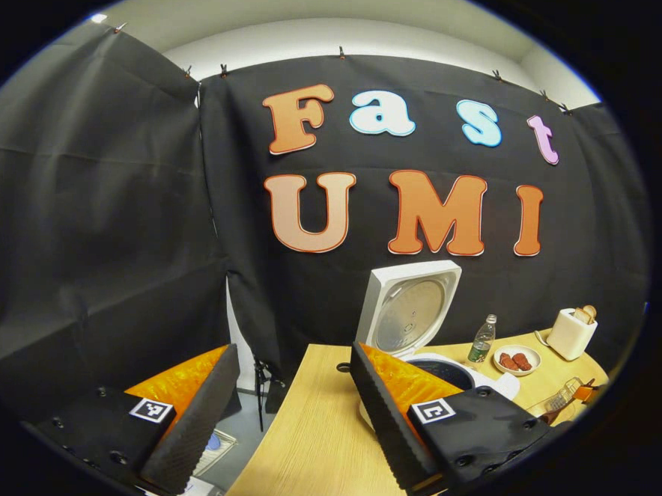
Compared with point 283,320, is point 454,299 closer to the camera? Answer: Yes
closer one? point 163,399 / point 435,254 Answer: point 163,399
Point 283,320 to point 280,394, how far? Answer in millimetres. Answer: 526
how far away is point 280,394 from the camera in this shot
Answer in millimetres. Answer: 1041
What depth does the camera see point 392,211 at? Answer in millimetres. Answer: 770
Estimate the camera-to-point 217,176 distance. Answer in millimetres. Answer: 850
